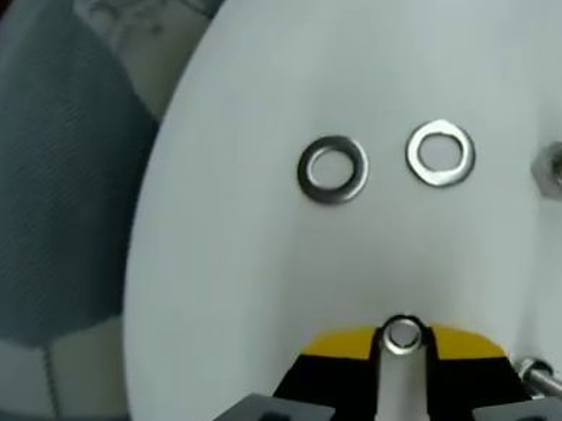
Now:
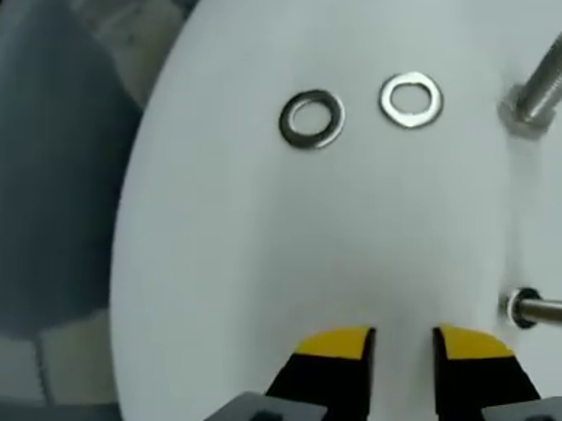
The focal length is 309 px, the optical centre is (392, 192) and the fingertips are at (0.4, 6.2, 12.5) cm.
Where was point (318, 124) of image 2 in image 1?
[339, 177]
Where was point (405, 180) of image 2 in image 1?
[429, 247]
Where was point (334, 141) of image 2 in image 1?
[357, 197]
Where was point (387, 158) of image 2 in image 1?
[412, 219]
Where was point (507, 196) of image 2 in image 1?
[532, 267]
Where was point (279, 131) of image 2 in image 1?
[297, 181]
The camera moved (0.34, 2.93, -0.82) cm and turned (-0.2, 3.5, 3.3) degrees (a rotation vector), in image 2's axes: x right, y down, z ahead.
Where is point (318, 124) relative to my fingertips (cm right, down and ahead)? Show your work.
Same point in image 1: (339, 177)
Lens distortion: small
Without the rotation = (339, 177) rotated by (0.2, -3.5, -3.3) degrees = (319, 179)
Parallax in y = 179 - 124 = 55 px
Pixels from centre = 179 - 192 = -13 px
Depth = (focal length * move down - pixels from centre * move ahead) / parallax = (309 * 2.93 - (-13) * (-0.82)) / 55 = (905.37 - 10.66) / 55 = 894.71 / 55 = 16.3 cm
Right of the camera ~ -4.1 cm
Down from the camera ~ -3.8 cm
Offset = (right, down, depth) - fingertips = (-4.1, -3.8, 16.3) - (0.4, 6.2, 12.5) = (-4.5, -10.0, 3.8) cm
Between the fingers? no
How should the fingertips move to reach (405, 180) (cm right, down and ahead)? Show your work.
Same point in image 1: (429, 247)
Lens distortion: small
Without the rotation = (429, 247) rotated by (0.2, -3.5, -3.3) degrees = (413, 244)
Parallax in y = 244 - 180 = 64 px
Pixels from centre = 244 - 192 = 52 px
Depth = (focal length * move down - pixels from centre * move ahead) / parallax = (309 * 2.93 - 52 * (-0.82)) / 64 = (905.37 - (-42.64)) / 64 = 948.01 / 64 = 14.8 cm
Right of the camera = (x - centre x) * depth / focal length = (405 - 392) * 14.8 / 309 = 0.6 cm
Down from the camera = (y - centre y) * depth / focal length = (180 - 192) * 14.8 / 309 = -0.6 cm
Offset = (right, down, depth) - fingertips = (0.6, -0.6, 14.8) - (0.4, 6.2, 12.5) = (0.2, -6.8, 2.3) cm
Between the fingers? no
